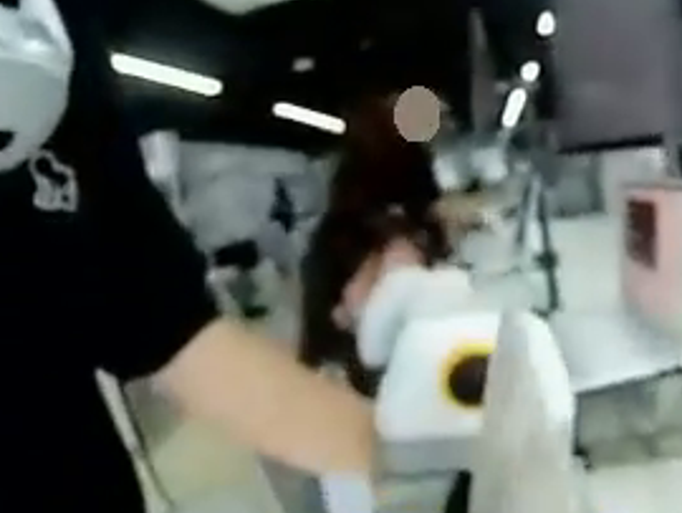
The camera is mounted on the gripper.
The offset in depth of the spot at x=594, y=377 relative to the spot at x=604, y=509 is 11.2cm.
Between the spot at x=637, y=18 and the spot at x=135, y=61, the one that comes first in depth is the spot at x=637, y=18.
From the viewpoint of this photo, the spot at x=271, y=228 is 570.1cm away.
The spot at x=594, y=377 and the spot at x=210, y=410 are 50.6cm apart.
